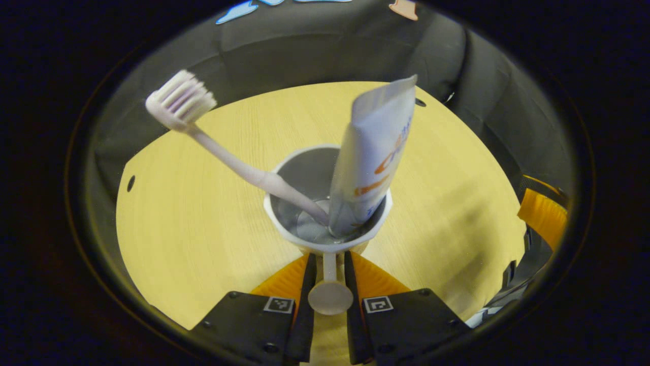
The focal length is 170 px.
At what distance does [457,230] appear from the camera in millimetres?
177

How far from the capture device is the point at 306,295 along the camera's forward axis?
0.242 ft

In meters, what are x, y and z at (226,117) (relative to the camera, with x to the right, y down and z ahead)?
(-0.217, -0.174, 0.285)

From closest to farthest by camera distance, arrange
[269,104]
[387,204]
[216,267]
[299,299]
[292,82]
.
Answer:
[299,299] < [387,204] < [216,267] < [269,104] < [292,82]

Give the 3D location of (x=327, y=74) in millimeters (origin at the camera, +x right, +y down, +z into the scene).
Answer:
(12, -403, 403)

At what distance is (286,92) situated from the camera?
324 mm

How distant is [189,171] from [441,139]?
0.496 m

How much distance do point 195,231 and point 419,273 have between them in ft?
1.026

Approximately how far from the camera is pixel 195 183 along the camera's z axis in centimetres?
20.9

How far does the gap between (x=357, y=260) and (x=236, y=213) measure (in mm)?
163

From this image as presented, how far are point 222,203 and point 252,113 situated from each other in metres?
0.220

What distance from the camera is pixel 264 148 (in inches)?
9.34

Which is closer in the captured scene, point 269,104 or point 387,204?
point 387,204

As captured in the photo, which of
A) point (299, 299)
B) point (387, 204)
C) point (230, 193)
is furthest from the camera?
point (230, 193)

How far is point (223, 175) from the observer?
0.216 m

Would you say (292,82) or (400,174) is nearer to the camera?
(400,174)

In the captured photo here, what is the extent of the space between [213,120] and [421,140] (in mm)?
447

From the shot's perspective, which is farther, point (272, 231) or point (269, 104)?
point (269, 104)

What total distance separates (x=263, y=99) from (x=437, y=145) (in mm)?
390

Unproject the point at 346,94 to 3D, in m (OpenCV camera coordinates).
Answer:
(0.052, -0.248, 0.326)

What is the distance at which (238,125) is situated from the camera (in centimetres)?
26.7

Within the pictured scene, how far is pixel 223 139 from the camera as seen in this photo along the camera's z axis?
252 millimetres

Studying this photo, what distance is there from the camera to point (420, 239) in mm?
171
